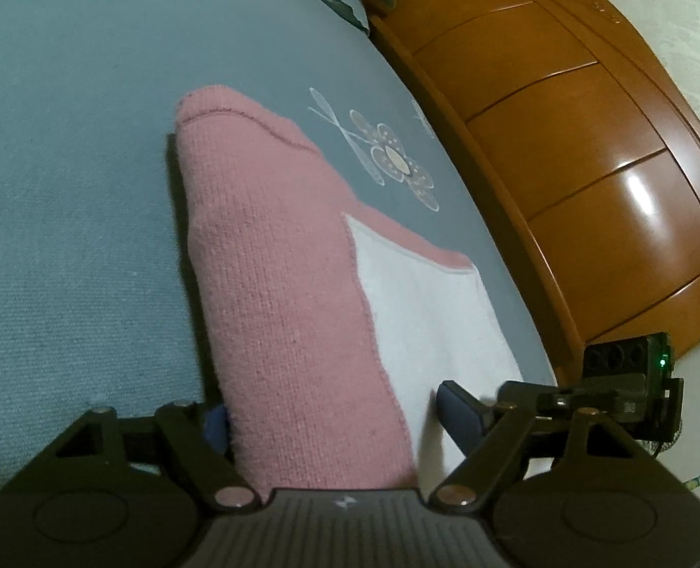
[request] Work out whether the spot at pixel (504, 137) or the glossy wooden headboard seen at (603, 168) is the more distant one.
[reply] The spot at pixel (504, 137)
[request] What's the z-distance of the spot at pixel (591, 70) from the camera?
[reply] Roughly 61.0 centimeters
[request] Would you say the blue flower-print bedsheet seen at (71, 208) lies more than 20 centimeters from where the camera is?
[reply] No
[request] is the spot at pixel (265, 267) further away than 6.2 centimeters from cam
[reply] Yes
[request] am i right that the spot at pixel (548, 331) is further from camera than the spot at pixel (113, 92)
[reply] Yes
